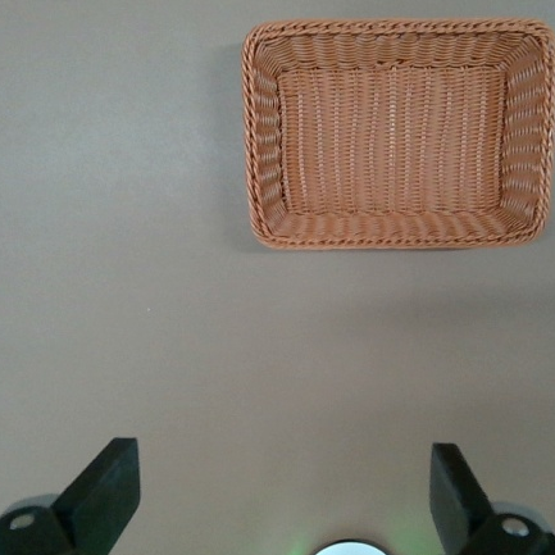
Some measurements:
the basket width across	343 mm
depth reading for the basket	608 mm
